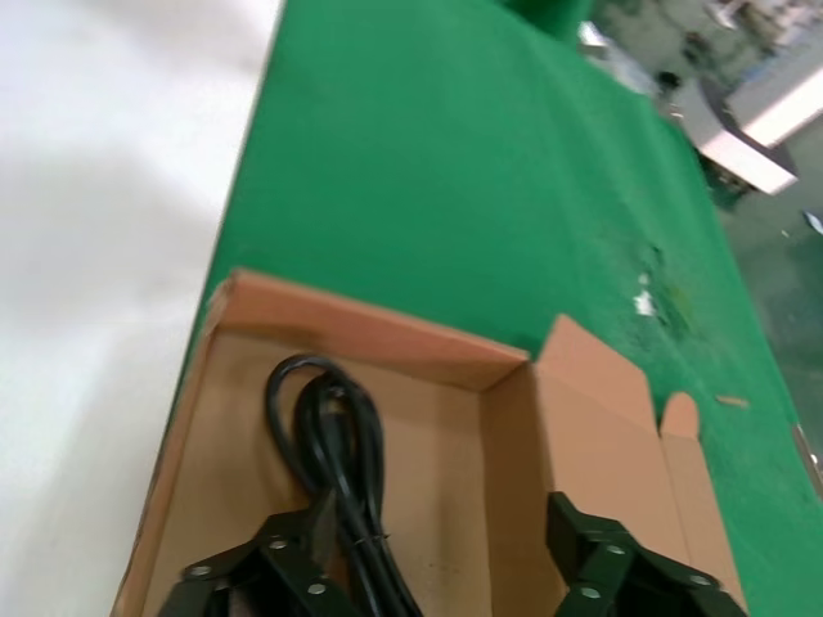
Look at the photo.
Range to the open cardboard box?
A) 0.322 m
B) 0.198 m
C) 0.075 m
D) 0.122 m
A

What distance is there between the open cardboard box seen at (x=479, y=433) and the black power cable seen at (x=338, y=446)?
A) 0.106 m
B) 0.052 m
A

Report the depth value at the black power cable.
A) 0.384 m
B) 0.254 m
B

